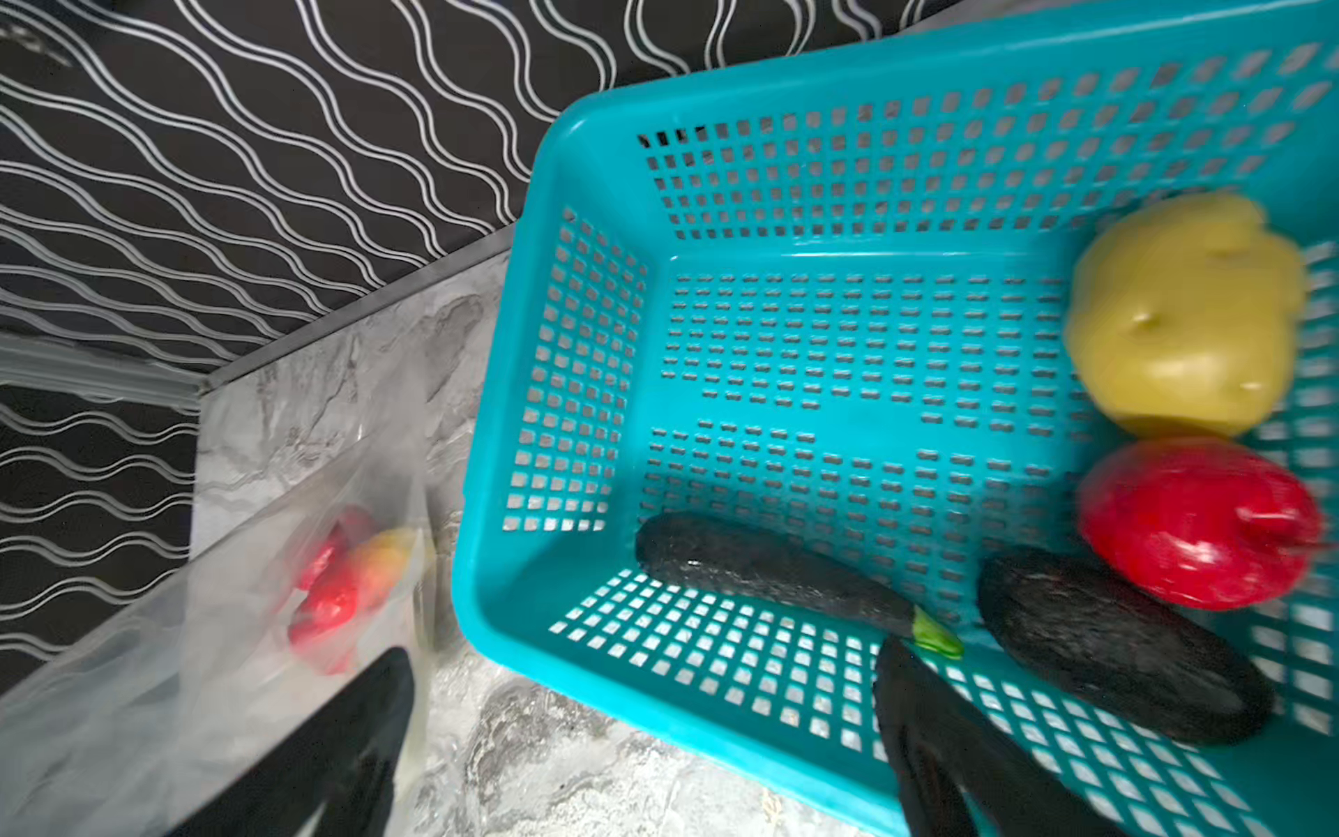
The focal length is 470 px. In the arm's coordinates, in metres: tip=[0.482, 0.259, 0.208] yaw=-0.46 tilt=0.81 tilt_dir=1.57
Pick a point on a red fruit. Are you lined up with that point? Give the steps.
Red fruit: pixel (1197, 521)
Where the gripper would land if lowered vertically: (775, 584)
Offset right in the image ~ 0.153 m
Offset up in the image ~ 0.028 m
Image right, in the arm's axes = (cos(yaw), sin(yaw)) = (cos(-0.46), sin(-0.46)) = (0.896, -0.444)
Image up, in the arm's axes = (-sin(yaw), cos(yaw)) = (0.444, 0.896)
Move = offset right * image right + offset up * image up = 0.153 * (0.896, -0.444) + 0.028 * (0.444, 0.896) = (0.150, -0.043) m
New position = tip + move = (0.482, 0.259) + (0.150, -0.043) = (0.632, 0.216) m
Distance to move = sqrt(0.150**2 + (-0.043)**2) = 0.156 m
Lined up (within 0.02 m)? 0.156 >= 0.02, so no
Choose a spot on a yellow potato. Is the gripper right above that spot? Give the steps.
Yellow potato: pixel (1187, 310)
Where the gripper would land if lowered vertically: (775, 584)
Offset right in the image ~ 0.163 m
Offset up in the image ~ 0.100 m
Image right, in the arm's axes = (cos(yaw), sin(yaw)) = (cos(-0.46), sin(-0.46)) = (0.896, -0.444)
Image up, in the arm's axes = (-sin(yaw), cos(yaw)) = (0.444, 0.896)
Move = offset right * image right + offset up * image up = 0.163 * (0.896, -0.444) + 0.100 * (0.444, 0.896) = (0.190, 0.017) m
New position = tip + move = (0.482, 0.259) + (0.190, 0.017) = (0.672, 0.276) m
Distance to move = sqrt(0.190**2 + 0.017**2) = 0.191 m
Lined up (within 0.02 m)? 0.191 >= 0.02, so no
